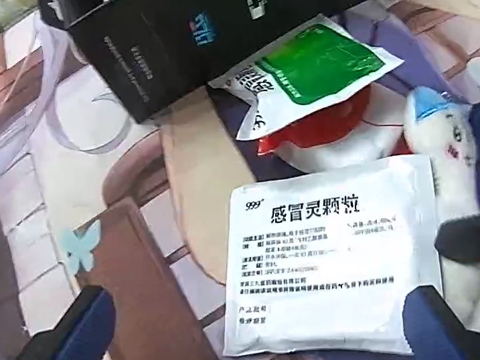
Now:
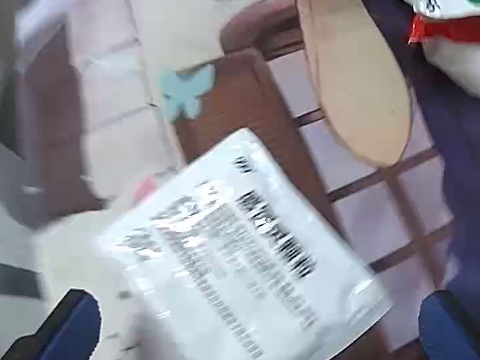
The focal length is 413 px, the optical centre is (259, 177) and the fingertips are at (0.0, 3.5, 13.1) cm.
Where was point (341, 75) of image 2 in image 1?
[200, 207]
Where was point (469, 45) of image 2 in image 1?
[311, 147]
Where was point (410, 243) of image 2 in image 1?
[275, 356]
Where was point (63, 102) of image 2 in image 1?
[0, 266]
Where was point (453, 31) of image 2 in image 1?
[294, 137]
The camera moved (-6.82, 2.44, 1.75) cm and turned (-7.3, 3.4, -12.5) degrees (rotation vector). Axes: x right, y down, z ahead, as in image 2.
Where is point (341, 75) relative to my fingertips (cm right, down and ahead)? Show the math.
In image 1: (200, 207)
Lens distortion: small
Corrected for the turn = (200, 207) rotated by (7.3, -3.4, 12.5) degrees = (175, 138)
Parallax in x = 175 - 341 = -166 px
Pixels from centre = 175 - 259 = -84 px
Depth = (focal length * move right - pixels from centre * move ahead) / parallax = (413 * (-6.82) - (-84) * 1.75) / (-166) = (-2816.66 - (-147)) / (-166) = -2669.66 / (-166) = 16.1 cm
Right of the camera ~ 3.3 cm
Down from the camera ~ -4.1 cm
From the fingertips = (right, down, depth) - fingertips = (3.3, -4.1, 16.1) - (0.0, 3.5, 13.1) = (3.3, -7.6, 3.0) cm
Between the fingers? no
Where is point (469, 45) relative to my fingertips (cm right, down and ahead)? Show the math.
In image 1: (311, 147)
Lens distortion: too large to triangulate
Estimated depth ~ 14.2 cm
Right of the camera ~ 8.3 cm
Down from the camera ~ -5.2 cm
From the fingertips = (right, down, depth) - fingertips = (8.3, -5.2, 14.2) - (0.0, 3.5, 13.1) = (8.3, -8.7, 1.1) cm
Between the fingers? no
